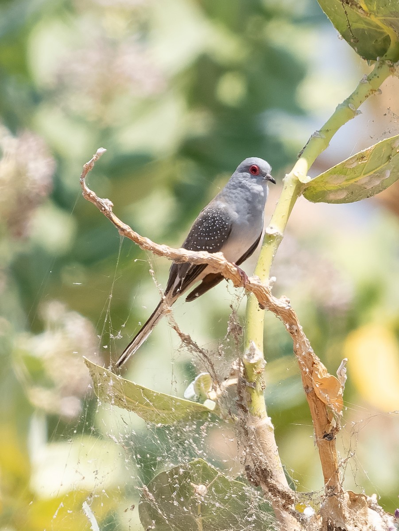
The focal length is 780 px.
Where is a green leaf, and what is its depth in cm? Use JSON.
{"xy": [143, 398], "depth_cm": 63.6}
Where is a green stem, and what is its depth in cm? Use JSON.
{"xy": [295, 193], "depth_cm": 65.9}
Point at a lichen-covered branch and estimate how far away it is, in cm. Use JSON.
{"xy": [282, 310], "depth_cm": 60.9}
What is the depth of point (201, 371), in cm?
68.3
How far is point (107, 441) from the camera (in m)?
0.691
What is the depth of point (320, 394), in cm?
60.9
